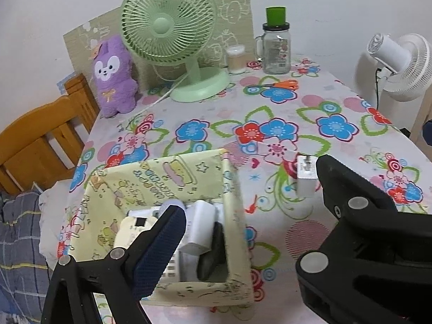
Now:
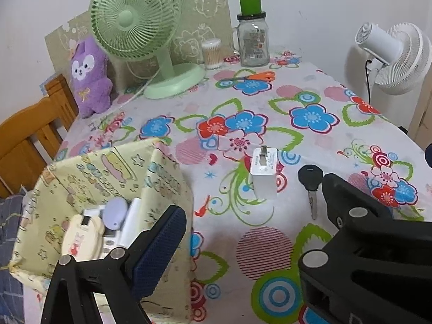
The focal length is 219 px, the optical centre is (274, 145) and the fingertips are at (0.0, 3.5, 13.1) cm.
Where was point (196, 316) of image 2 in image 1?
[255, 297]
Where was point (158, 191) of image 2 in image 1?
[235, 194]
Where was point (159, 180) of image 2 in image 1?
[233, 185]
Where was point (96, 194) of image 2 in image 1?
[149, 197]
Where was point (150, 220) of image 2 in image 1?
[235, 219]
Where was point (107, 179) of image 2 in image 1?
[165, 183]
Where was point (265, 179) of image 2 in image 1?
[309, 182]
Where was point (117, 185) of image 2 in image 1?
[175, 188]
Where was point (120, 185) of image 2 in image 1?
[178, 188]
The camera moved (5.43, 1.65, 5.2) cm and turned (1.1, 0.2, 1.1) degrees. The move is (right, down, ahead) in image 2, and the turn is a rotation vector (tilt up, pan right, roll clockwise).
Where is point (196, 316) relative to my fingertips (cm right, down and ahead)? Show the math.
Same point in image 1: (255, 297)
Lens distortion: too large to triangulate
Depth ≈ 14.8 cm
Right of the camera ≈ -7.3 cm
Down from the camera ≈ 16.0 cm
From the fingertips = (right, down, depth) - fingertips = (-7.3, 16.0, 14.8) - (0.0, 3.5, 13.1) = (-7.3, 12.5, 1.7) cm
Between the fingers? no
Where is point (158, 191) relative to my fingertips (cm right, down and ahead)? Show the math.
Same point in image 1: (235, 194)
Lens distortion: too large to triangulate
Depth ≈ 15.3 cm
Right of the camera ≈ -9.2 cm
Down from the camera ≈ 3.6 cm
From the fingertips = (right, down, depth) - fingertips = (-9.2, 3.6, 15.3) - (0.0, 3.5, 13.1) = (-9.2, 0.1, 2.2) cm
Between the fingers? no
